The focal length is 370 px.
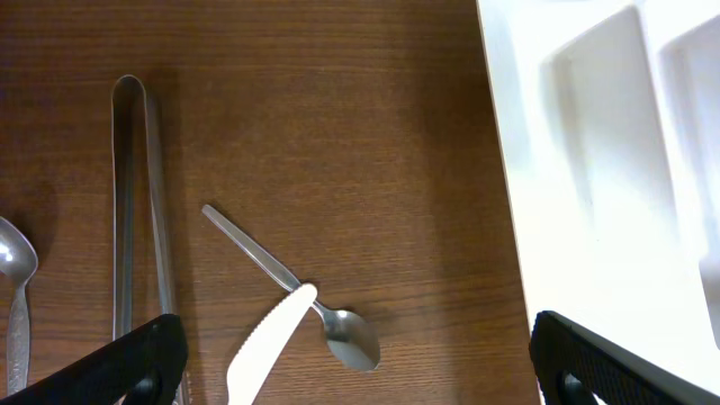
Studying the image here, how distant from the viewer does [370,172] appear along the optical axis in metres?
0.23

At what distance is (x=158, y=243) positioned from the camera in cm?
22.3

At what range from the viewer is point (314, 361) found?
0.728 feet

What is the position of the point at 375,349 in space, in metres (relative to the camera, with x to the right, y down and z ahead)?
(0.008, 0.083, 0.207)

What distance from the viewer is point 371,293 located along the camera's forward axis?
22.8 centimetres

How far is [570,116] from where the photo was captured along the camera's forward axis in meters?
0.24

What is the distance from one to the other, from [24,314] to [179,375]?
0.638ft

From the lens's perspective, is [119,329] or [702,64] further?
[702,64]

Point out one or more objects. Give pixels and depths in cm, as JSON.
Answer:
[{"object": "white plastic knife", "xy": [264, 354], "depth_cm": 21.8}, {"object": "small metal spoon", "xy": [336, 331], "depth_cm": 22.0}, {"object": "container", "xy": [595, 169], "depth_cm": 23.3}]

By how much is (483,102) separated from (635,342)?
17.9cm

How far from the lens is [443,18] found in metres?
0.25

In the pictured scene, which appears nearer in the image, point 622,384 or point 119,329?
point 622,384

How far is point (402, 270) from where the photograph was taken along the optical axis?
230 mm

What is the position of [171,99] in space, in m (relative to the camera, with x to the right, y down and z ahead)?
(-0.121, -0.066, 0.232)

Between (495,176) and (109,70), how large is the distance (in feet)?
0.85

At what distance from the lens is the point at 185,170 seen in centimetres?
22.8

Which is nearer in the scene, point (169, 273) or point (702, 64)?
point (169, 273)

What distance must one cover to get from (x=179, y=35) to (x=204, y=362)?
0.21 metres
